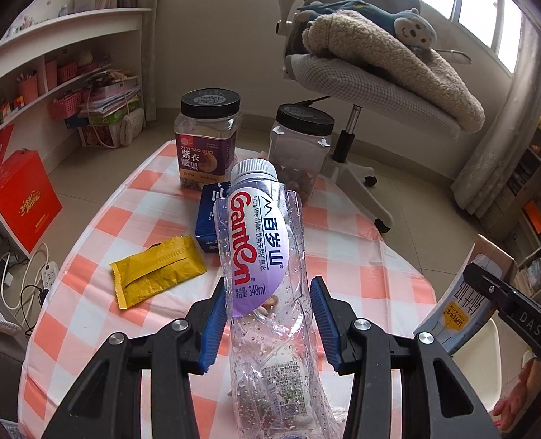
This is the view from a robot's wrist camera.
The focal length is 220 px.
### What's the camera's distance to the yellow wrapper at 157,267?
255mm

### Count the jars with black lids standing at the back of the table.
There are two jars with black lids.

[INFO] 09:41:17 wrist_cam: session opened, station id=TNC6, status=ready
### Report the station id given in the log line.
TNC6

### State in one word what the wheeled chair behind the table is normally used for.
sitting

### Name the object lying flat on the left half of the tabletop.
a yellow packet

